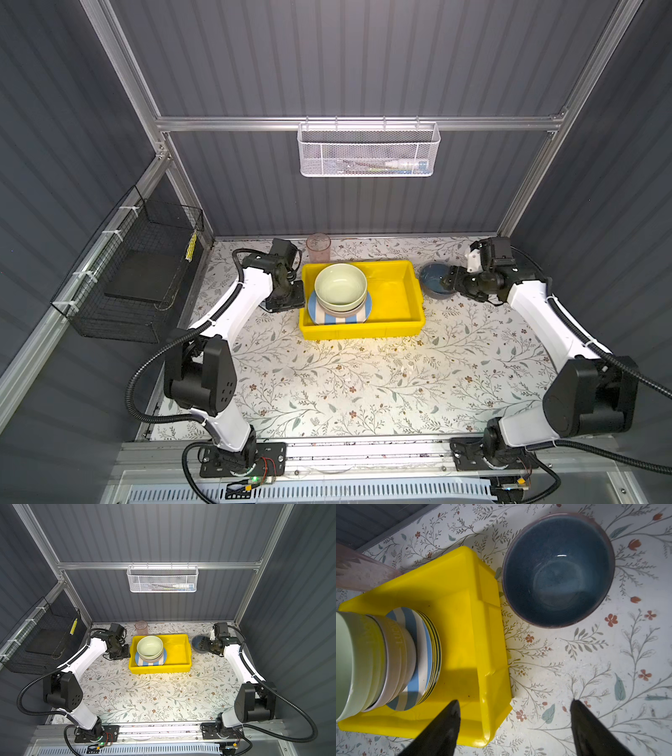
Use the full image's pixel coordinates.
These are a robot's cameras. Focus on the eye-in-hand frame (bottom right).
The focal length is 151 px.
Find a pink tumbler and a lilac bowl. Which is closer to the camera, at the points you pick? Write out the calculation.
Pink tumbler: at (348, 570), depth ~ 29.3 cm
Lilac bowl: at (399, 652), depth ~ 25.2 cm
Depths: 25.2 < 29.3
Answer: lilac bowl
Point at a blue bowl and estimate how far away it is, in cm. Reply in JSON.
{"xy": [558, 570], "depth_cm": 25.3}
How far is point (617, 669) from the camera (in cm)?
21.4
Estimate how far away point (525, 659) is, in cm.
26.9
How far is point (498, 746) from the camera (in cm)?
27.6
